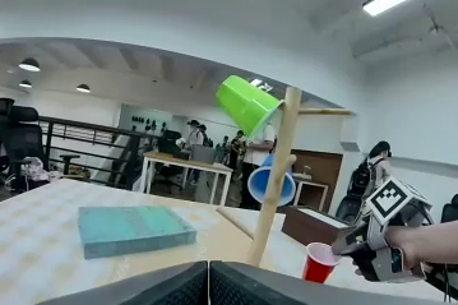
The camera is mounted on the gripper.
Operator: Looking at the picture, what's the actual width of the green cup @ (x=248, y=104) in centimeters? Roughly is fine.
Robot: 5
Operator: checking depth order, the green cup @ (x=248, y=104) or the red cup @ (x=322, y=260) nearer the camera?
Robot: green cup
